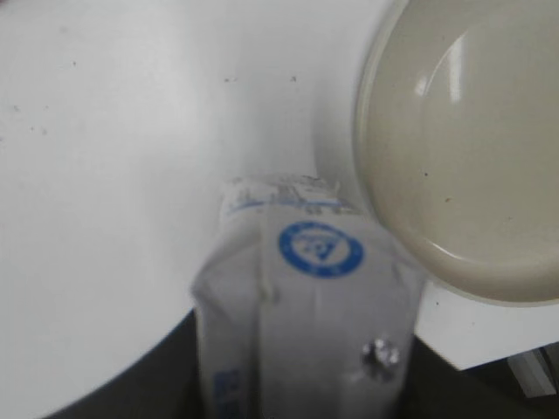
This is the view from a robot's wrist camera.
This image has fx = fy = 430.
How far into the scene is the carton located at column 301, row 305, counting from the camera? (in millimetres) 74 mm
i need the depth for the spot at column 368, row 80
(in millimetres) 186 mm
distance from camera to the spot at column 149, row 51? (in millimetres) 178 mm
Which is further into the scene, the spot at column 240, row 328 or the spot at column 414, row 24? the spot at column 414, row 24
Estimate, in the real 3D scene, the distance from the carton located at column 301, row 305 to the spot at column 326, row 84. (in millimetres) 136 mm
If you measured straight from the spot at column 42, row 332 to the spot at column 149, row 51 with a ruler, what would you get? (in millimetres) 138 mm
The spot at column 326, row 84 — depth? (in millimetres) 190 mm
